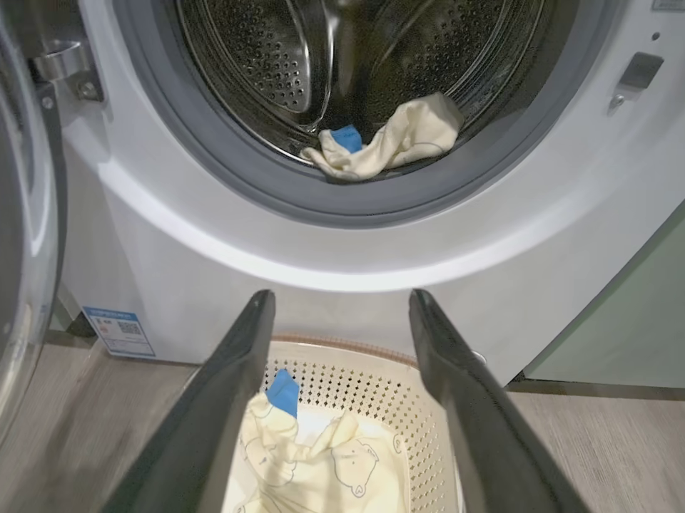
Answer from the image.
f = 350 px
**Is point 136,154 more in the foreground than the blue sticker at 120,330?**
yes

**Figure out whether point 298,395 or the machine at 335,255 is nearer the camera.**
the machine at 335,255

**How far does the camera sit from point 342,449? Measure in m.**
0.38 m

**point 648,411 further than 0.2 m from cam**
yes

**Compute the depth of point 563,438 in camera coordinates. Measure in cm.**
53 cm

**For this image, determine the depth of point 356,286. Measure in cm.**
38 cm

